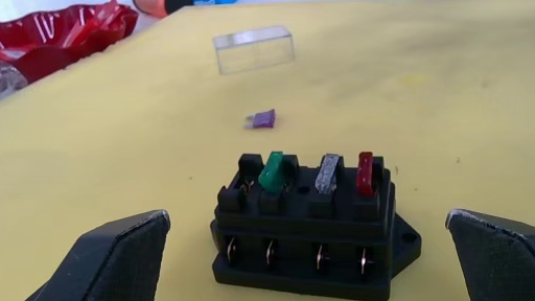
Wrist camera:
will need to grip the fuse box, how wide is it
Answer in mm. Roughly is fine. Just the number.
50
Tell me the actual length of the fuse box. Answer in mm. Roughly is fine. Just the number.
76
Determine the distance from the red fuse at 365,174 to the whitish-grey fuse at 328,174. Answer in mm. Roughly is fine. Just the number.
13
